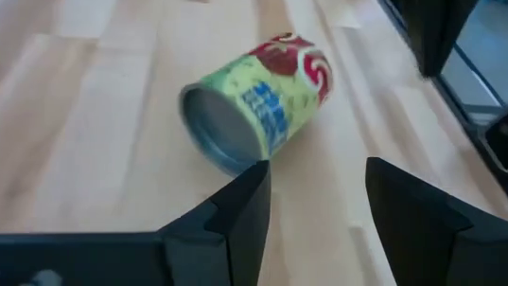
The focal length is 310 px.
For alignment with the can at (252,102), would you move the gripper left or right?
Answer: left
